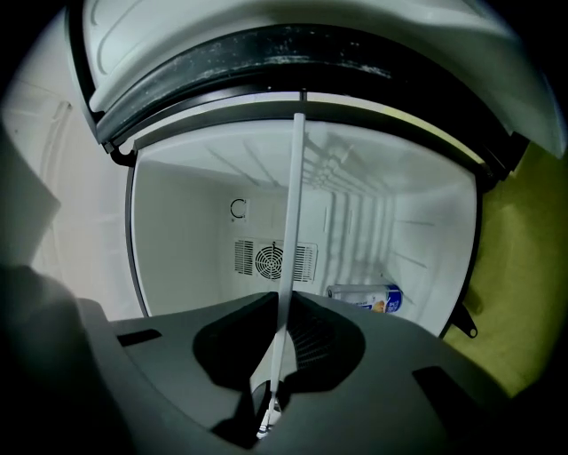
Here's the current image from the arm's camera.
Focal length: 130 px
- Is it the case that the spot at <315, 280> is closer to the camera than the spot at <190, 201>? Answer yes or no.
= No
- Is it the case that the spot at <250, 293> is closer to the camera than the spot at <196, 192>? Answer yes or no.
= No
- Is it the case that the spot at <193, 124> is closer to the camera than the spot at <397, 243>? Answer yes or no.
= Yes
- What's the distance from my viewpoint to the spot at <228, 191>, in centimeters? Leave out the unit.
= 30.2
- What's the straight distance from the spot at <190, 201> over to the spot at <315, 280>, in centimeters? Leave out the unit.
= 31.9
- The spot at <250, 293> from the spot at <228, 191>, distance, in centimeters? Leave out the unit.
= 26.8
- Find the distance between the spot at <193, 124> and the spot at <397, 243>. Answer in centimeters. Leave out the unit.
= 35.1
